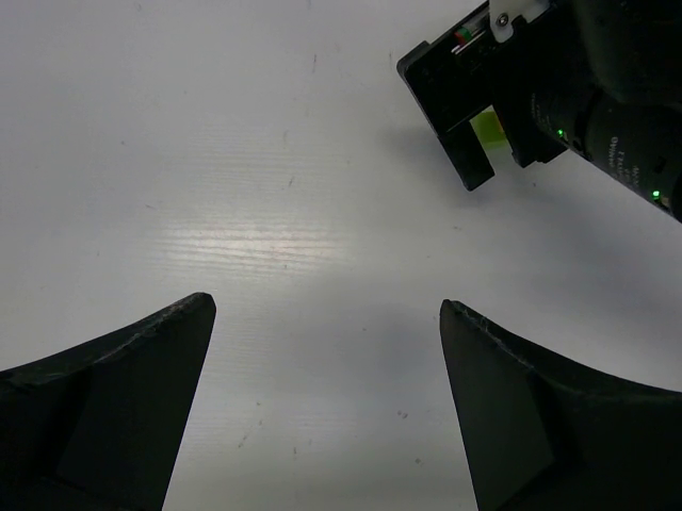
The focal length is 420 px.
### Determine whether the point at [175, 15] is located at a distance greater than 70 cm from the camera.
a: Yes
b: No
b

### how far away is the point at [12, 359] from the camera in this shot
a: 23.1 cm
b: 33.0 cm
b

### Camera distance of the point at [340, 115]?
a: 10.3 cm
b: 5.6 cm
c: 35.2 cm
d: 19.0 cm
c

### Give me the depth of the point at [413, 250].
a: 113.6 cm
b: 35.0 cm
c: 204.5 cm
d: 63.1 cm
b

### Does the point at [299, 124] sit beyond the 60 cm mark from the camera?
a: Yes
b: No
b

